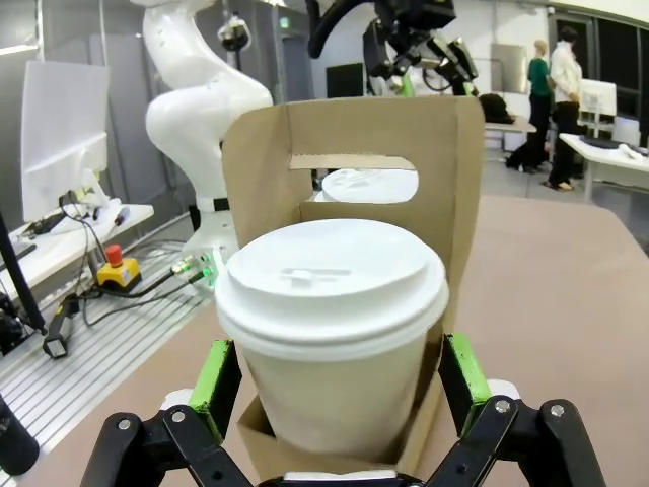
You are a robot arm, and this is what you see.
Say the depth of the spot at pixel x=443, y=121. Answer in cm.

16.0 cm

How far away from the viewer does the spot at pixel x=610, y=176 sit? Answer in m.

1.097 m

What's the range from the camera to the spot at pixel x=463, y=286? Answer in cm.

41.7 cm

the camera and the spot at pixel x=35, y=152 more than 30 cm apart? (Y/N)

Y

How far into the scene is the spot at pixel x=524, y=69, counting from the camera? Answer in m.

4.672 m

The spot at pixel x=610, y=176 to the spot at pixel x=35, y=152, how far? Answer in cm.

182.3 cm

